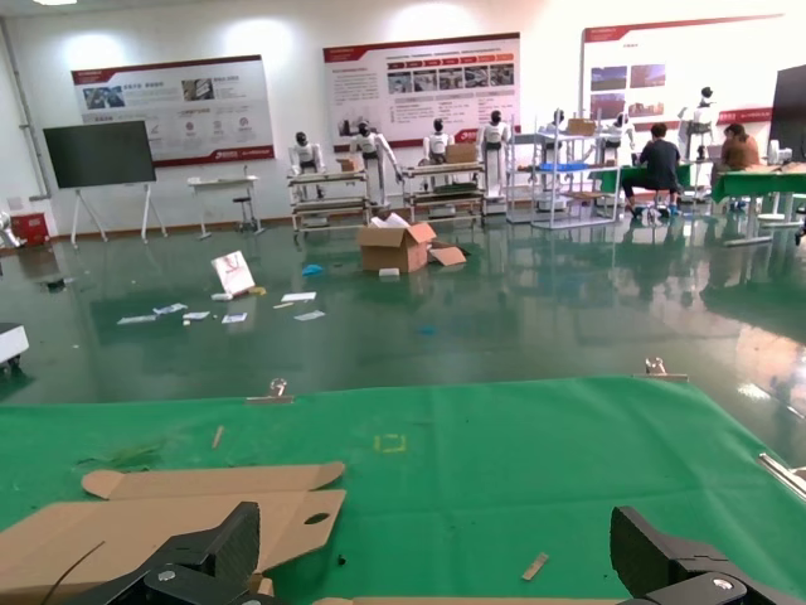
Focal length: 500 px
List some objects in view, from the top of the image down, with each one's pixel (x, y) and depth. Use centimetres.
1. wall poster board: [655, 71], 609.2 cm
2. wall poster board: [399, 88], 632.5 cm
3. wall poster board: [213, 111], 621.8 cm
4. white humanoid robot: [700, 120], 617.9 cm
5. white humanoid robot: [493, 139], 648.1 cm
6. white humanoid robot: [618, 145], 599.9 cm
7. white humanoid robot: [373, 148], 641.2 cm
8. black display screen: [115, 153], 619.2 cm
9. white humanoid robot: [306, 158], 643.0 cm
10. white standing desk: [198, 185], 644.5 cm
11. red box: [32, 228], 607.3 cm
12. flattened cardboard box: [404, 250], 408.6 cm
13. metal binder clip: [277, 387], 79.7 cm
14. flattened cardboard box: [142, 511], 52.2 cm

